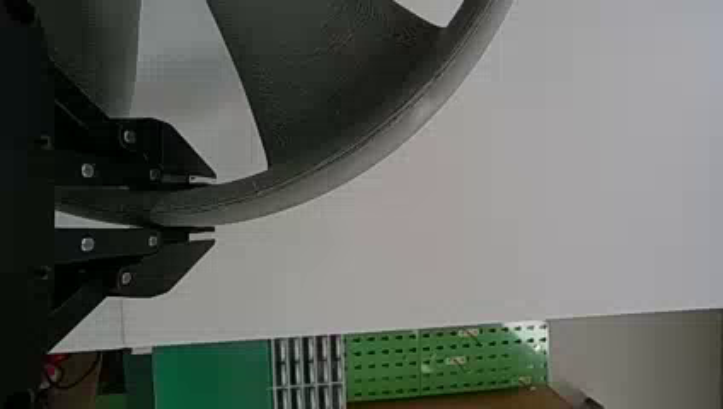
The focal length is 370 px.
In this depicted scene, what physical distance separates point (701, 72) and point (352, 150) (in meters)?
0.518

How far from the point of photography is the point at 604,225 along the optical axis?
1.374ft

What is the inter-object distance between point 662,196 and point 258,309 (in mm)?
476

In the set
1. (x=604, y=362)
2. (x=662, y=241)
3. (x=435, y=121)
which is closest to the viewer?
(x=435, y=121)

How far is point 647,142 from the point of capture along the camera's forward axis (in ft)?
1.376

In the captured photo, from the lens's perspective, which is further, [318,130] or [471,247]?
[471,247]

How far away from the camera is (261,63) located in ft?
0.478

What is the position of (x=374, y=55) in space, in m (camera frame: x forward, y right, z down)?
(0.138, 0.004, -0.058)

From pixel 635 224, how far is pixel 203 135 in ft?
1.600

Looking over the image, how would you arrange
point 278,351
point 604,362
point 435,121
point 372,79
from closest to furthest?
point 372,79
point 435,121
point 278,351
point 604,362

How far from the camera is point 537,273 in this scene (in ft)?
1.357

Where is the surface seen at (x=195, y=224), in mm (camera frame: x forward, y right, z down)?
(132, -60, 6)

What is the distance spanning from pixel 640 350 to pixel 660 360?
0.120 m

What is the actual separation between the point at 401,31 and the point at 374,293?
0.999ft

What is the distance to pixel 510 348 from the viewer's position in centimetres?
135.7

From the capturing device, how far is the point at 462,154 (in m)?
0.398

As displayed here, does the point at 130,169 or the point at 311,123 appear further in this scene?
the point at 311,123

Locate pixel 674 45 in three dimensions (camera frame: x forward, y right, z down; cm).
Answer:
(41.9, 35.8, -18.7)

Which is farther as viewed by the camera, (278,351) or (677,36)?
(278,351)

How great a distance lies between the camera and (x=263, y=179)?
126 millimetres

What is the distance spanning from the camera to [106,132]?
11.1 cm

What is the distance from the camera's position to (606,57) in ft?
1.344

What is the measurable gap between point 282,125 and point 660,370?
203.4 cm
